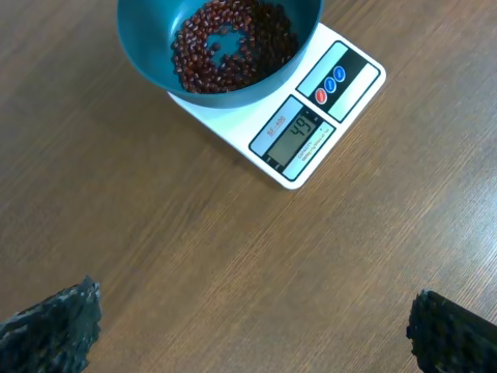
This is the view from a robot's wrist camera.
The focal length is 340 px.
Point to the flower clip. not in the image
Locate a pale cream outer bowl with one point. not visible
